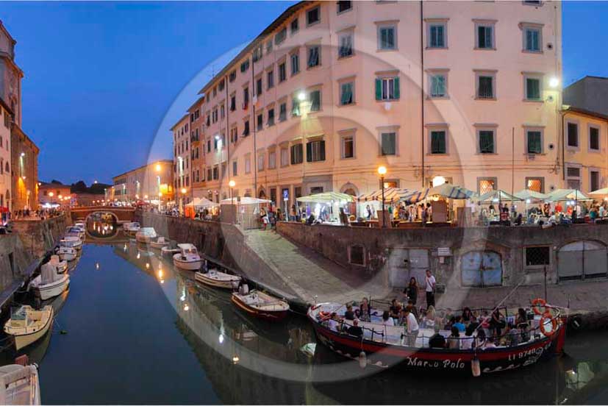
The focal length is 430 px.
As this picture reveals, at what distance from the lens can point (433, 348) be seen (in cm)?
1495

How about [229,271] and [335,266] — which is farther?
[229,271]

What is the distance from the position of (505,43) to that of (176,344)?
28.8 metres

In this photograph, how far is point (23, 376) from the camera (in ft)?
42.0

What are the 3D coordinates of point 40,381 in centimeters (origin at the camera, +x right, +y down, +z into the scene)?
(-1002, 677, 1625)

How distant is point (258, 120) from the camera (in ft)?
140

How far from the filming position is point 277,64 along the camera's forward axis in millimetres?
38719

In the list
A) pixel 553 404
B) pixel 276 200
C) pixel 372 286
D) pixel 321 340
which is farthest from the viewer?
pixel 276 200

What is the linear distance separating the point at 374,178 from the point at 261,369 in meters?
17.9

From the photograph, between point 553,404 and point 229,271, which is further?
point 229,271

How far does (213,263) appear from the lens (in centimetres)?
3828

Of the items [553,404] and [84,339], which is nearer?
[553,404]

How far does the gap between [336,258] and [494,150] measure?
46.1 feet

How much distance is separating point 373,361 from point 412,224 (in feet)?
30.8

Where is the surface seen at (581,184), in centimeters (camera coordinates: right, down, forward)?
(2112, -137, 3262)

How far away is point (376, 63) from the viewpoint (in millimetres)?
31000

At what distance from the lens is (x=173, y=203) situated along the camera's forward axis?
261 feet

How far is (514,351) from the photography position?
15.3 metres

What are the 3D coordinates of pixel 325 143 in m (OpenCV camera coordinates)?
(1.69, -4.74, 33.88)

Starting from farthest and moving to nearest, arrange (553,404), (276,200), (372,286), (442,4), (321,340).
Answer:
(276,200), (442,4), (372,286), (321,340), (553,404)

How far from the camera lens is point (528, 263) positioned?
22.2 meters

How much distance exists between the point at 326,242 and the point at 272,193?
48.5 feet

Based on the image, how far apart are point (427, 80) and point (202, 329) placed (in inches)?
874
